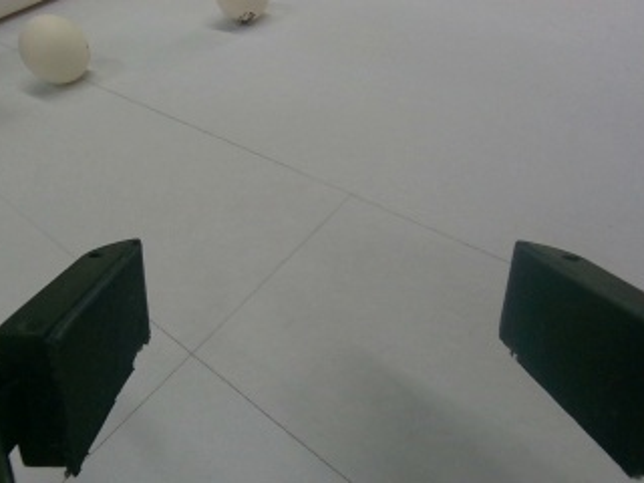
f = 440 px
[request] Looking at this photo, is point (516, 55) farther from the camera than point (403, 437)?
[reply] Yep.
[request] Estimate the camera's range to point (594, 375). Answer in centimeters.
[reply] That's 7.7 cm.
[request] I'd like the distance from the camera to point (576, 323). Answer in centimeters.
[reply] It's roughly 8.0 cm from the lens.
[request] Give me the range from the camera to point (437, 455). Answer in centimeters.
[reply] Roughly 11.9 cm from the viewpoint.
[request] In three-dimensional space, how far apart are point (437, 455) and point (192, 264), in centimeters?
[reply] Around 10.5 cm, point to point.
